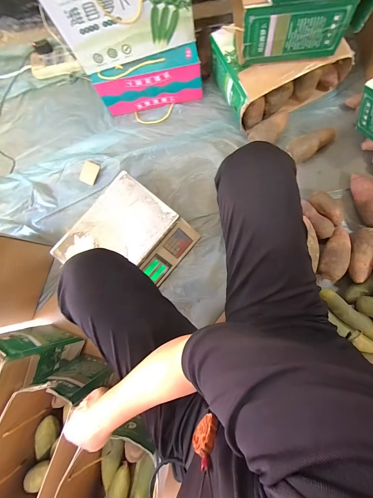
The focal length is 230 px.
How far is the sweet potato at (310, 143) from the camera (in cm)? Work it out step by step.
Endpoints: (292, 158), (333, 128)
Actual size: about 16.4 cm
Size in pixels = sqrt((333 - 292)^2 + (158 - 128)^2) = 51 px
Depth = focal length * actual size / size in pixels = 230 * 16.4 / 51 = 74.0 cm
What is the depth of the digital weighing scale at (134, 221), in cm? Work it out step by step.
Endpoints: (133, 178), (61, 263)
Actual size: about 35.0 cm
Size in pixels = sqrt((133 - 61)^2 + (263 - 178)^2) = 111 px
Depth = focal length * actual size / size in pixels = 230 * 35.0 / 111 = 72.5 cm
